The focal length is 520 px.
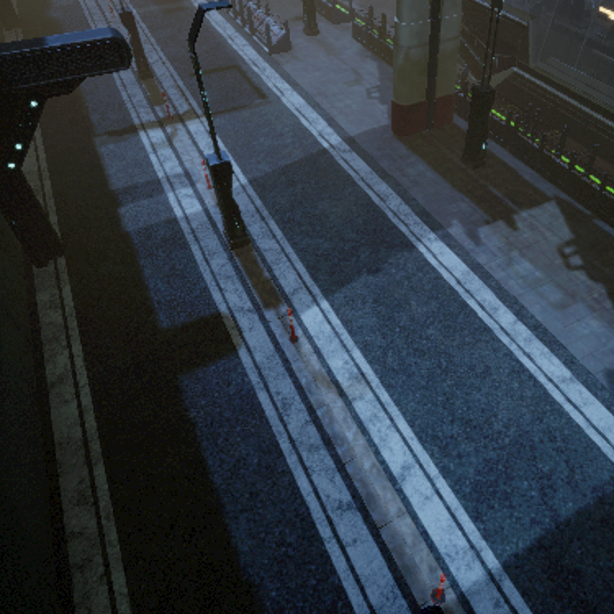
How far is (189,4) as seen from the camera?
2711cm

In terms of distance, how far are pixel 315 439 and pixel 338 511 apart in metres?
1.39

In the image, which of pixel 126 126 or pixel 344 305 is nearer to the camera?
pixel 344 305

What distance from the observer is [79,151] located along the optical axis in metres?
17.7

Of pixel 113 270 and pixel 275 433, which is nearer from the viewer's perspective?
pixel 275 433

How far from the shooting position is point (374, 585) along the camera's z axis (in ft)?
26.9

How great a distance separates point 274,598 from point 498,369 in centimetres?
570

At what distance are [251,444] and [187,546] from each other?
184 centimetres

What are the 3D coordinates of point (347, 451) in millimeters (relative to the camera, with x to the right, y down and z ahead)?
(802, 2558, 9673)

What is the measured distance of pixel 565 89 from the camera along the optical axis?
1422 centimetres

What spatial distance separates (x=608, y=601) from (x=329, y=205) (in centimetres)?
1085

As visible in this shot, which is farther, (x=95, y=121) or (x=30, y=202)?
(x=95, y=121)

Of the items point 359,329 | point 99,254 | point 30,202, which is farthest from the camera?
point 99,254

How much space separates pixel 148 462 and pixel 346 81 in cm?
1581

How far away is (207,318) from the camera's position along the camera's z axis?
40.2ft

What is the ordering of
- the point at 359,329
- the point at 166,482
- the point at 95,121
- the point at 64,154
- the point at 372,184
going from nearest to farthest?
the point at 166,482 → the point at 359,329 → the point at 372,184 → the point at 64,154 → the point at 95,121

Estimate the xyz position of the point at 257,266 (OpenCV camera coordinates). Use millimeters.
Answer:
(-1118, -1054, 13207)

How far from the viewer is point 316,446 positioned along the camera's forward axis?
388 inches

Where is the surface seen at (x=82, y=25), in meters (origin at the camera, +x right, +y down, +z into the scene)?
(-10.29, -13.30, 25.62)

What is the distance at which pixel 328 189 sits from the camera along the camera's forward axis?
49.8ft

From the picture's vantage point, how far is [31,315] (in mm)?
12887

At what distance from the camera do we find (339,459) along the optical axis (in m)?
9.63

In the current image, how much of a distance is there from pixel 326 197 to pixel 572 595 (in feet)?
35.9
